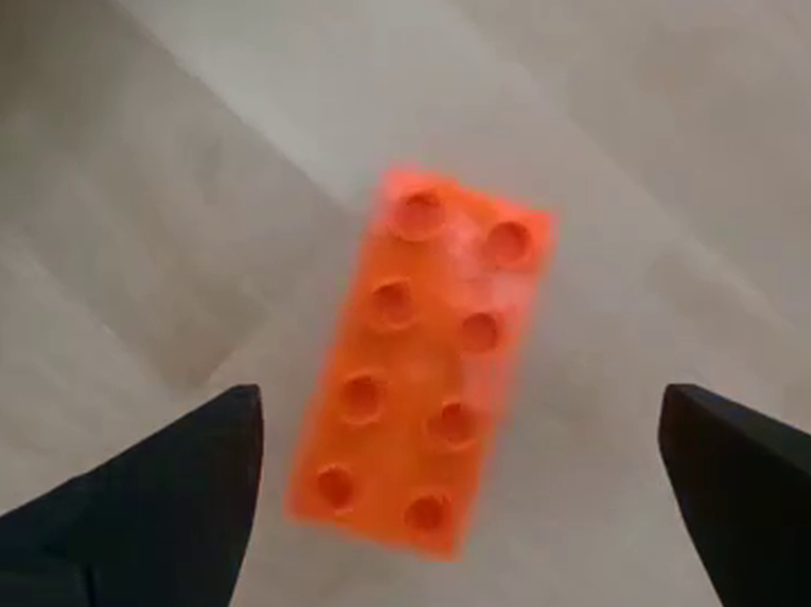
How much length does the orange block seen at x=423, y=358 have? ~6.3 cm
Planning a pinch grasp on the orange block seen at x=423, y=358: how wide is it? ~3.1 cm
